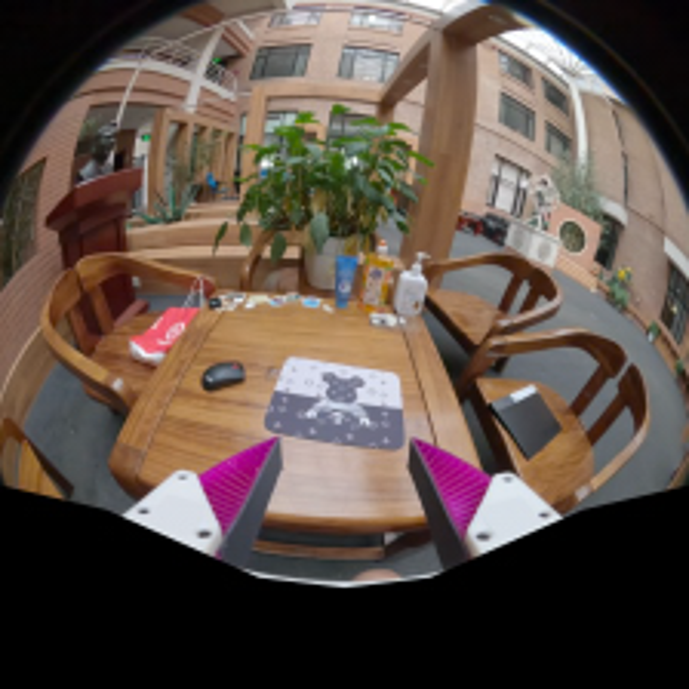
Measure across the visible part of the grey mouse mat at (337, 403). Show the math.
Real span ~ 24.7 cm
Edges: (275, 393), (400, 414)
Span in pixels = sqrt((400 - 275)**2 + (414 - 393)**2) = 127 px
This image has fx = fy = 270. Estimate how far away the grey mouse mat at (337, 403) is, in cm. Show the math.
Depth = focal length * real span / span in pixels = 270 * 24.7 / 127 = 52.5 cm
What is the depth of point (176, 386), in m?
0.48
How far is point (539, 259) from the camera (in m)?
4.38
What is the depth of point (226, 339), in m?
0.63
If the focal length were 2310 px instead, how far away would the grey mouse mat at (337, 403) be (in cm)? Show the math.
Depth = focal length * real span / span in pixels = 2310 * 24.7 / 127 = 449.3 cm
